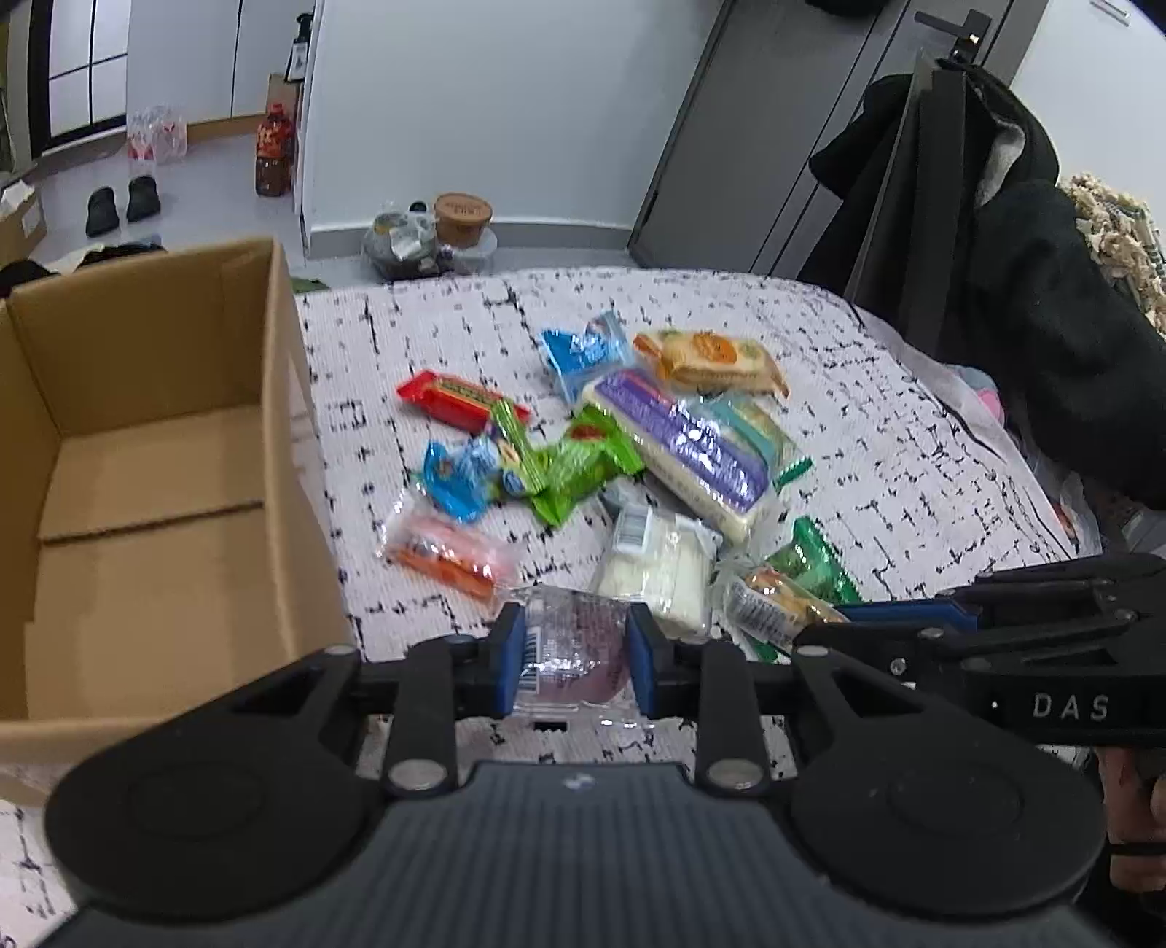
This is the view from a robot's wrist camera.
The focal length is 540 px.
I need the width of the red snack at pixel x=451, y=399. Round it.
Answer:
around 0.03 m
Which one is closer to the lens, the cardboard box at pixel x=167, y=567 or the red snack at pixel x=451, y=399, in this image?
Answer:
the cardboard box
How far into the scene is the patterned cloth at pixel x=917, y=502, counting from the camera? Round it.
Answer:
around 0.33 m
